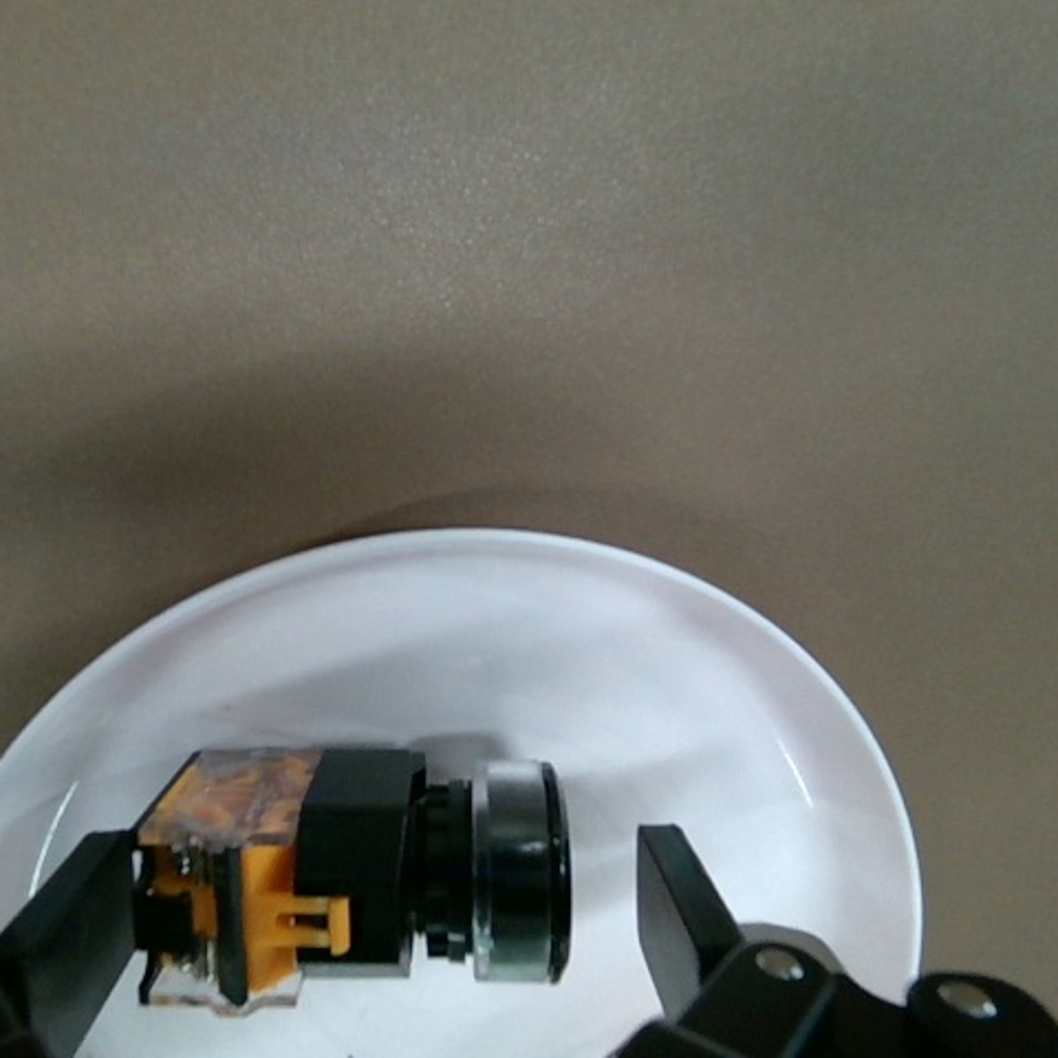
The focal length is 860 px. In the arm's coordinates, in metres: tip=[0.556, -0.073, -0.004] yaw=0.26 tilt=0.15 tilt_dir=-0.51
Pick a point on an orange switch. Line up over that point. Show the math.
Orange switch: at (351, 871)
Where the gripper would land: (385, 842)
Error right in the image ≈ -0.006 m
Error up in the image ≈ 0.016 m (as if seen from straight overhead; perspective puts the point's pixel below the landing spot)
Image right, in the arm's axes = (cos(yaw), sin(yaw)) = (cos(0.26), sin(0.26)) = (0.966, 0.257)
Image up, in the arm's axes = (-sin(yaw), cos(yaw)) = (-0.257, 0.966)
Move = error right × image right + error up × image up = -0.006 × (0.966, 0.257) + 0.016 × (-0.257, 0.966) = (-0.010, 0.014) m
Target = tip + move = (0.556, -0.073) + (-0.010, 0.014) = (0.546, -0.059) m
Distance to move = √((-0.010)² + 0.014²) = 0.017 m
Lined up already (within 0.02 m)? 0.017 < 0.02, so yes
